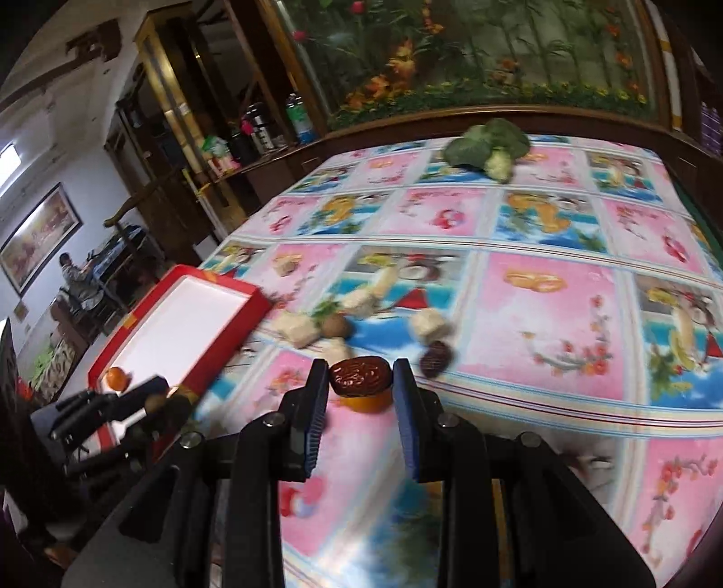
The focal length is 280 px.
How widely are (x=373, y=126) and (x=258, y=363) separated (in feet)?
4.23

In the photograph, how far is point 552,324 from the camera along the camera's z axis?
0.16 metres

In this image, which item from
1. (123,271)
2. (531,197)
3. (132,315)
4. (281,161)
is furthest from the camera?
(123,271)

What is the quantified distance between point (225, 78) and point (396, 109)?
1.65m

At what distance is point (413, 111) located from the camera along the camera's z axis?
1.08 meters

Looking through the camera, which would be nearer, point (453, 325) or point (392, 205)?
point (453, 325)

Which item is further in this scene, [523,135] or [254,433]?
[523,135]

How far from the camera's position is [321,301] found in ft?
0.89

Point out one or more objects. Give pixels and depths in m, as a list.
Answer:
- flowered tablecloth (542,317): 0.170 m
- wrinkled red date (360,376): 0.116 m
- dark date (435,358): 0.168 m
- leafy green vegetable (485,149): 0.319 m

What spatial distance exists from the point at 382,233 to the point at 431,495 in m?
0.27

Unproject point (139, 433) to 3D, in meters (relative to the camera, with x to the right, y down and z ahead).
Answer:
(-0.136, 0.084, 0.117)

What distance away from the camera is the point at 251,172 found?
1578 mm

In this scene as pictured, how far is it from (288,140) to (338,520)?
1766 millimetres

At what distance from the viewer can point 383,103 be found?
3.661ft

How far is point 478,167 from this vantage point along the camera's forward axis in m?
0.35

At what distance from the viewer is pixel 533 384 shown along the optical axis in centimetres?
14.1

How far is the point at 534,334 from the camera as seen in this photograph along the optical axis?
0.16m

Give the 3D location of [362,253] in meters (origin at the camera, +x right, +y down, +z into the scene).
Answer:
(0.004, -0.049, 0.304)
